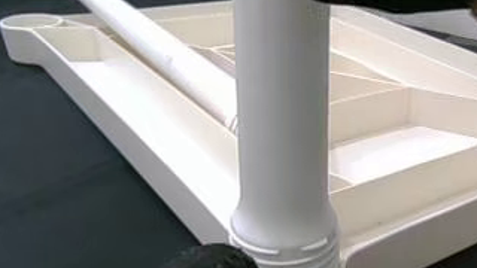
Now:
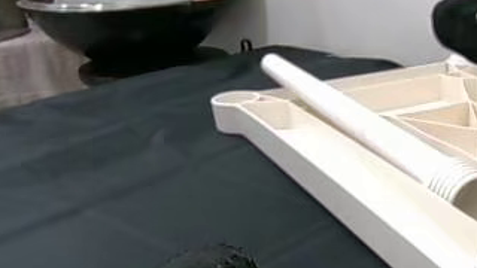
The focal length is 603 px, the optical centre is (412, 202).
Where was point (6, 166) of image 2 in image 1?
out of view
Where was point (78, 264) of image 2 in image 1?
out of view
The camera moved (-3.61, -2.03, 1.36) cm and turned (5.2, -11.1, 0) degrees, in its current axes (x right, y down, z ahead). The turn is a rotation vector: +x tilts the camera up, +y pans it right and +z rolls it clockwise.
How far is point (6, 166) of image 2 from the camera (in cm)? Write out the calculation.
Match in image 1: out of view, so can't triangulate
Estimated depth ≈ 54.9 cm
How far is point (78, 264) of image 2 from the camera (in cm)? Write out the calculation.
Match in image 1: out of view, so can't triangulate
Estimated depth ≈ 40.5 cm
